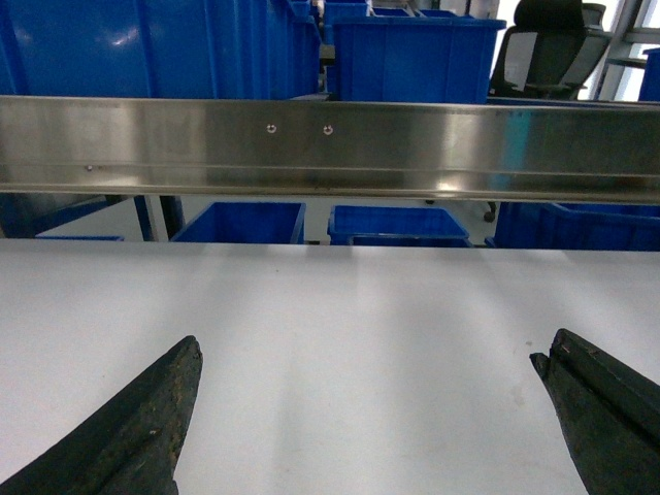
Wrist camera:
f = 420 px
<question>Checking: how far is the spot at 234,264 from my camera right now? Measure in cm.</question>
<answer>Maybe 49.2cm.</answer>
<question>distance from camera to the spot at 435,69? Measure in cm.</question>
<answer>That's 87.5cm.</answer>
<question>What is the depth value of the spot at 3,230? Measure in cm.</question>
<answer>It's roughly 64.6cm from the lens.</answer>
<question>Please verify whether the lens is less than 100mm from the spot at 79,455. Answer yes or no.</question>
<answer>yes</answer>
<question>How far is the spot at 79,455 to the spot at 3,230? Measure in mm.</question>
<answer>approx 762mm</answer>
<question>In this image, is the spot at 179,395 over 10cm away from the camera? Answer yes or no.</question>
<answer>no</answer>
